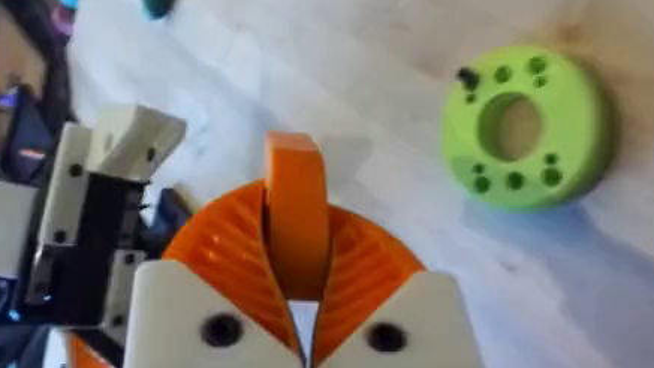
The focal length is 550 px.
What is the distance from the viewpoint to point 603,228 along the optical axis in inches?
10.68

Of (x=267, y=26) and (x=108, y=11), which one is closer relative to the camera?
(x=267, y=26)

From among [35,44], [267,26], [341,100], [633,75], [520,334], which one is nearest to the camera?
[633,75]

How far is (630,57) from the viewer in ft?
0.88

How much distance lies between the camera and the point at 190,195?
57.4 centimetres

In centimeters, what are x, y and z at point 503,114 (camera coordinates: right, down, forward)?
(9.8, -3.9, 31.0)

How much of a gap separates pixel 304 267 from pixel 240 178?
339 millimetres

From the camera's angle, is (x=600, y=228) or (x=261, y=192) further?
(x=600, y=228)

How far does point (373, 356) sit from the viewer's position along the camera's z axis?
136mm

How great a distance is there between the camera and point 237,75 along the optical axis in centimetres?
51.6

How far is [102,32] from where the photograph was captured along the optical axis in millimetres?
781

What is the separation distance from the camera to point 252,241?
0.17 m

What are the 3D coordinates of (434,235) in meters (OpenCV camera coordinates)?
(0.067, 0.032, 0.344)

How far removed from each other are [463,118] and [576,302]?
112mm

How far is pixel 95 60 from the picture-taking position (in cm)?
80.4

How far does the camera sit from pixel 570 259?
282mm

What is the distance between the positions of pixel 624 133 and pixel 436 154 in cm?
10.7

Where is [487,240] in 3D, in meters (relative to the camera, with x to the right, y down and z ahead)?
(0.091, 0.032, 0.316)

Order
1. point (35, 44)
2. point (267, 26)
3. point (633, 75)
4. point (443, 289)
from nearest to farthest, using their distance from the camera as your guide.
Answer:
point (443, 289)
point (633, 75)
point (267, 26)
point (35, 44)

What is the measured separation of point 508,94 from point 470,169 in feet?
0.14

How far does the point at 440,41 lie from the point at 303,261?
0.723 ft

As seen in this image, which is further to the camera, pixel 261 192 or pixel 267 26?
pixel 267 26

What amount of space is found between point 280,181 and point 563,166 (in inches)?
5.99
